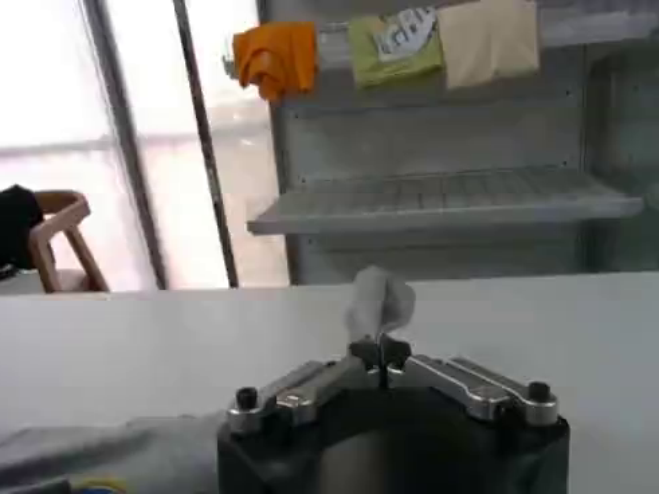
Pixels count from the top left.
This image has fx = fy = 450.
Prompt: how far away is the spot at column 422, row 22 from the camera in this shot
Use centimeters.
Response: Close to 89.3 centimeters.

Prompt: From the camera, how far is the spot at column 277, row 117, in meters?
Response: Around 1.371 meters.

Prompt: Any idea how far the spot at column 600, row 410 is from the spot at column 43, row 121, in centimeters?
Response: About 215.6 centimeters apart.

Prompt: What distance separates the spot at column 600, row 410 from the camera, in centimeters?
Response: Looks like 27.3 centimeters.

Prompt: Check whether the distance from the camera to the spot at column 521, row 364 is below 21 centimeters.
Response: No.

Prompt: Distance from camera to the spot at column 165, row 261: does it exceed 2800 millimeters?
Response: No.

